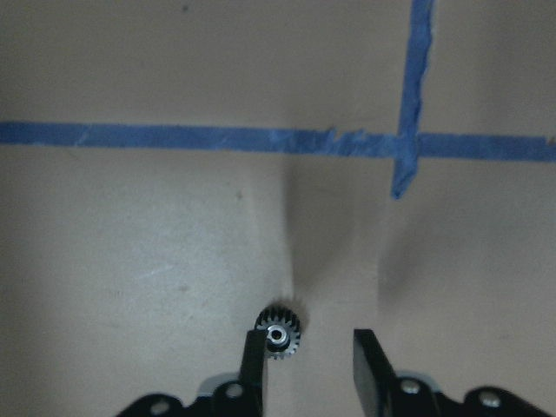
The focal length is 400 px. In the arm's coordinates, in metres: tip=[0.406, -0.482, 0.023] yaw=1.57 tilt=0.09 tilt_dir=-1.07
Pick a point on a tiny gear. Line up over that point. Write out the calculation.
Tiny gear: pixel (279, 321)
Where the gripper would land: (310, 321)
Gap right in the picture ≈ -0.014 m
Gap up in the picture ≈ 0.004 m
Picture right, in the arm's axes = (cos(yaw), sin(yaw)) = (cos(1.57), sin(1.57)) = (0.001, 1.000)
Picture up, in the arm's axes = (-sin(yaw), cos(yaw)) = (-1.000, 0.001)
Move = gap right · picture right + gap up · picture up = -0.014 · (0.001, 1.000) + 0.004 · (-1.000, 0.001) = (-0.004, -0.014) m
Target = tip + move = (0.406, -0.482) + (-0.004, -0.014) = (0.402, -0.496) m
Length of the move = √((-0.004)² + (-0.014)²) = 0.015 m
Lined up before moving (within 0.02 m)? 0.015 < 0.02, so yes
